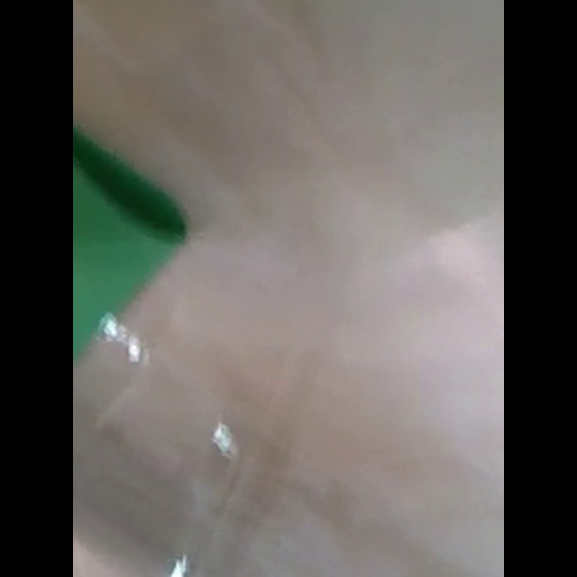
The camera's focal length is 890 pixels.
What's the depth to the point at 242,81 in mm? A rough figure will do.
62 millimeters.

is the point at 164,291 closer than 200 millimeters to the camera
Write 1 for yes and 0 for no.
1

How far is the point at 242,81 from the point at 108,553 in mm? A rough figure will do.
118 millimeters.

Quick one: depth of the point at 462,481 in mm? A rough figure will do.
94 millimeters.

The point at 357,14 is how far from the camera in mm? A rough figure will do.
55 millimeters.

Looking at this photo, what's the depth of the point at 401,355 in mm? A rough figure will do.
81 millimeters.

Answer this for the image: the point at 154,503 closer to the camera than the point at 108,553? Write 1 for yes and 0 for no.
1

